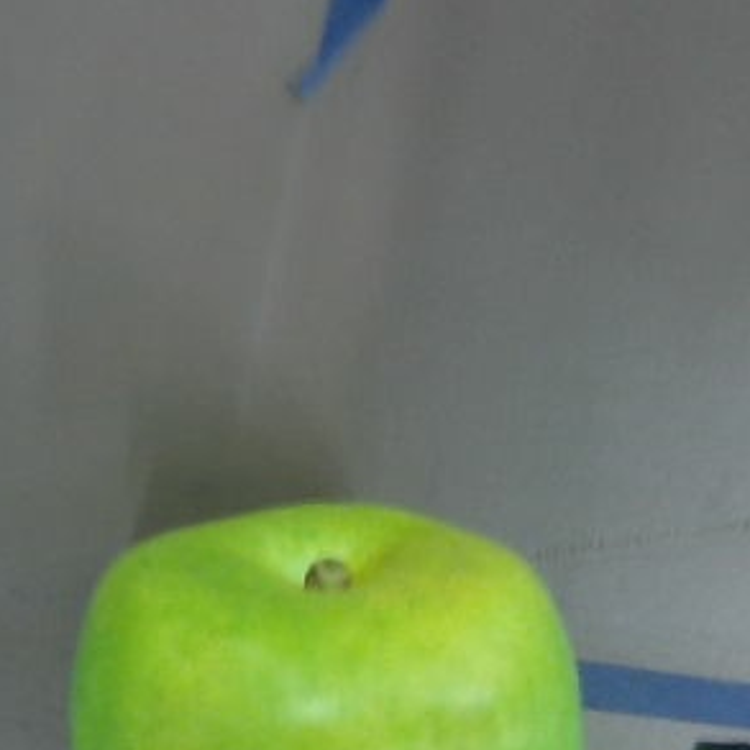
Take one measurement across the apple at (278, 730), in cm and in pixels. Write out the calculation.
Real size ≈ 7.6 cm
Endpoints: (72, 730), (579, 730)
Size in pixels = 579 - 72 = 507 px
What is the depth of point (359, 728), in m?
0.160
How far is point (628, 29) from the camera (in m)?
0.221
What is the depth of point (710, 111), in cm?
22.7
